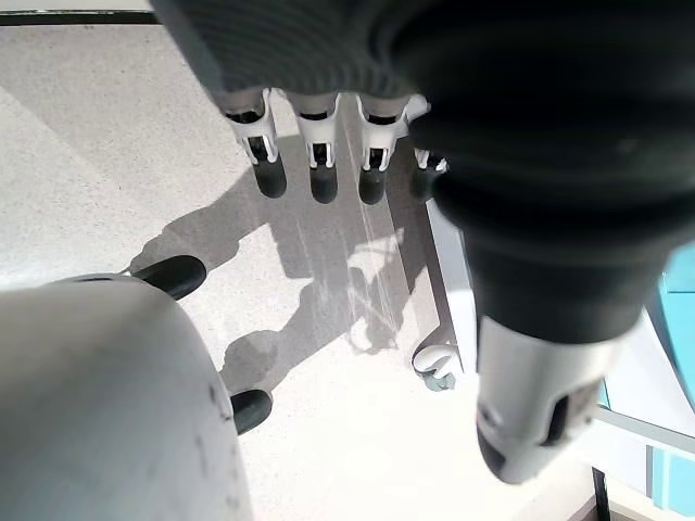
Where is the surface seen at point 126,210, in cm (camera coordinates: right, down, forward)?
(-34.0, -12.1, 53.2)

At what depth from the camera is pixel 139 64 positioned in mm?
528

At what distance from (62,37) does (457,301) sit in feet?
2.421

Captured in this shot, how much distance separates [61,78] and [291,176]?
1.164ft

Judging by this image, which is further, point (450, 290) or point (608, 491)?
point (608, 491)

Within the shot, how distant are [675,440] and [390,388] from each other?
0.448m

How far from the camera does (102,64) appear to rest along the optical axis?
0.508 metres

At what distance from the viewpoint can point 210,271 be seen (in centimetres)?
58.4

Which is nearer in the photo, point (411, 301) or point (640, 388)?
point (640, 388)

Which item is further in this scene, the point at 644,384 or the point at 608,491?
the point at 608,491

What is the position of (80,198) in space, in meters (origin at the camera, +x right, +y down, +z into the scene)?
(-0.392, -0.133, 0.507)

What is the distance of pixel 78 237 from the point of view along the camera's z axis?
1.663 ft

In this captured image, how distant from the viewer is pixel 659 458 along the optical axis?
0.444 meters

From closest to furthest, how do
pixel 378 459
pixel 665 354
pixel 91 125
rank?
pixel 665 354
pixel 91 125
pixel 378 459

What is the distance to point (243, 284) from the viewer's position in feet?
1.991

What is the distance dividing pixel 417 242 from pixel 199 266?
0.452m

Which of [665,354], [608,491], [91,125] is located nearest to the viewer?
[665,354]

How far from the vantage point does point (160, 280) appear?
0.520 m

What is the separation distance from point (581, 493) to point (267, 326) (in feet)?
3.583

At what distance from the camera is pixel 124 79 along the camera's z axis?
1.711 ft

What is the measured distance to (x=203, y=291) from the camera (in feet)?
1.901

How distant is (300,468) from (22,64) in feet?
2.570

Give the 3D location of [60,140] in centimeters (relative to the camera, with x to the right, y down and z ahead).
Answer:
(-41.1, -21.3, 49.3)
